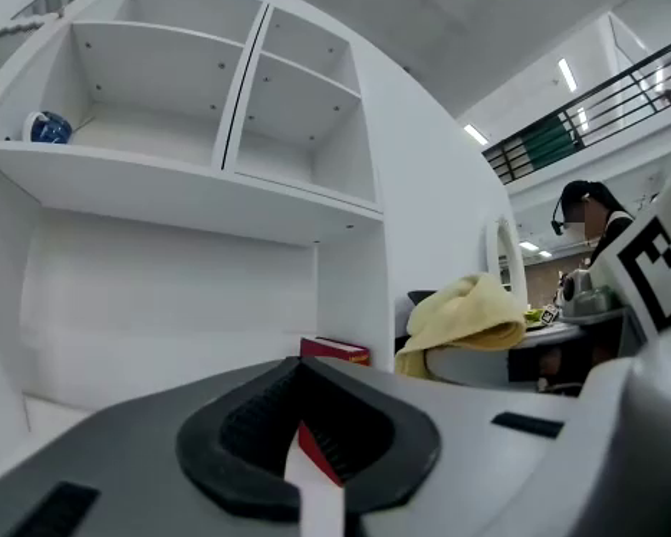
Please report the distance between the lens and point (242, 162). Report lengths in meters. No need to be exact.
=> It's about 0.49 m away.
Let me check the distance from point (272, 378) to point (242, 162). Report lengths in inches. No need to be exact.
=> roughly 22 in
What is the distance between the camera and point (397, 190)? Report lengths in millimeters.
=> Around 792 mm.
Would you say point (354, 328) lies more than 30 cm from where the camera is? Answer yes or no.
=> Yes.
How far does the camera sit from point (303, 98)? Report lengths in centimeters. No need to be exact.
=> Maybe 42 cm.
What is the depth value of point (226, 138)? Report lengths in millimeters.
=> Around 243 mm.
